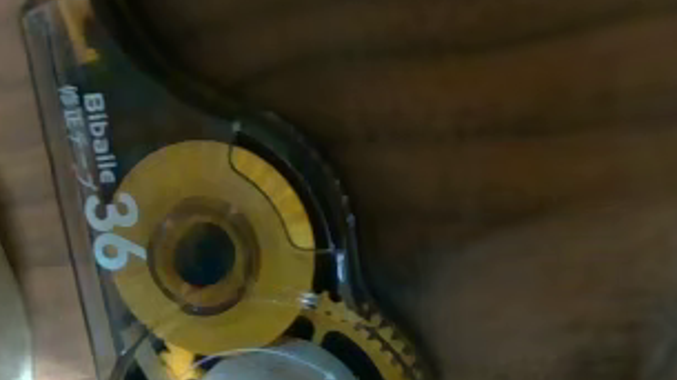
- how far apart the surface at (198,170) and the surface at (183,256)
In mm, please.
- Approximately 11 mm.
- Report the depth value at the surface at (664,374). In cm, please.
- 9.7 cm, roughly.
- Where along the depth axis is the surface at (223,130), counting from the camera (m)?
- The camera is 0.091 m from the surface at (223,130).
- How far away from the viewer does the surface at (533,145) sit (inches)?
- Close to 3.7 in.
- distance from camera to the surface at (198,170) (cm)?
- Estimated at 9.1 cm.
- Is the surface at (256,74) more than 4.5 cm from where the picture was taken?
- yep
